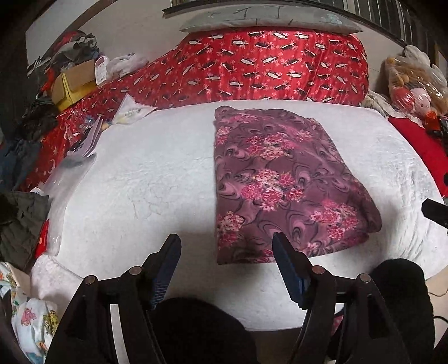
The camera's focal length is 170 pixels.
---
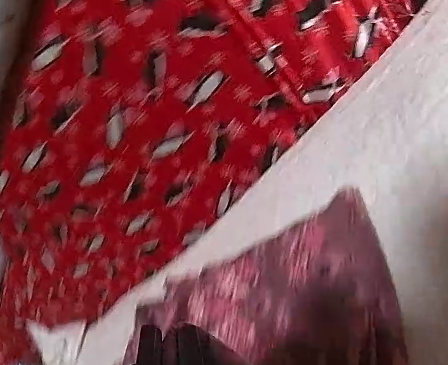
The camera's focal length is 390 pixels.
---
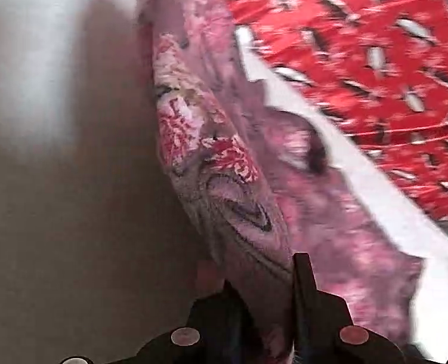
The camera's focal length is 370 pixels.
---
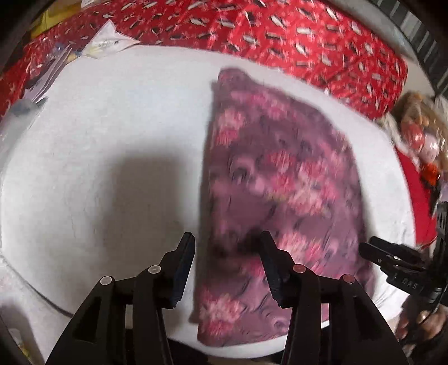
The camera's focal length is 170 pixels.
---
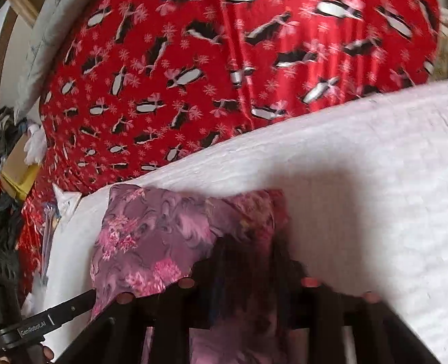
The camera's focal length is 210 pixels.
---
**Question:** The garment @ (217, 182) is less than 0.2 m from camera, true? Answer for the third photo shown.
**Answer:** yes

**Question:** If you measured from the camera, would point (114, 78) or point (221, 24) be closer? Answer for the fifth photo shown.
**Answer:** Point (221, 24).

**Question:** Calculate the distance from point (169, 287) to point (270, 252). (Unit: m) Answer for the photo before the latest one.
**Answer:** Roughly 0.06 m.

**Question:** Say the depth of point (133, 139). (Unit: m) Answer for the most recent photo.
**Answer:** About 0.35 m from the camera.

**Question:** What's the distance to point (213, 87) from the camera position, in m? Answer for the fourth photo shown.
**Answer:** Somewhere near 0.24 m.

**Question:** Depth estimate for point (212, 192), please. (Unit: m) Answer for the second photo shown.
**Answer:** Around 0.49 m.

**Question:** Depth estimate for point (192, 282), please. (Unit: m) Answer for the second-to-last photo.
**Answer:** It's roughly 0.13 m from the lens.

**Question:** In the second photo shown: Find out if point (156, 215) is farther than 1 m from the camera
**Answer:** no

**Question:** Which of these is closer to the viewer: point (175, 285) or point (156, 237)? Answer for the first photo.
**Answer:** The nearer one is point (175, 285).

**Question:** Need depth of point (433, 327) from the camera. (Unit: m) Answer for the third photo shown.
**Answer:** 0.40 m.

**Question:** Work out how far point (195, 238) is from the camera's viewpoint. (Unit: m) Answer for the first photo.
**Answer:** 0.23 m, roughly.

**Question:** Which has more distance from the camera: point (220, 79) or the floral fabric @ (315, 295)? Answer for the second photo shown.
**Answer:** That's point (220, 79).

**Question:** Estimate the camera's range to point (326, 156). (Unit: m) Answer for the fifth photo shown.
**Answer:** Approximately 0.16 m.

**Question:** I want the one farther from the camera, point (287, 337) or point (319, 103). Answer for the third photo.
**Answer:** Point (319, 103) is the more distant one.

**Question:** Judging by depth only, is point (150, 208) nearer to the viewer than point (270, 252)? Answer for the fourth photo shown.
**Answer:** no

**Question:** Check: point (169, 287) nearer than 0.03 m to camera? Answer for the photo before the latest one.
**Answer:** no

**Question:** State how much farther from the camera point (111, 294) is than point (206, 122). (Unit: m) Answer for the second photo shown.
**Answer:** Depth difference is 0.22 m.

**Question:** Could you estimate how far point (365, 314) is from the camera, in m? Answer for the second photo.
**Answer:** Maybe 0.19 m.

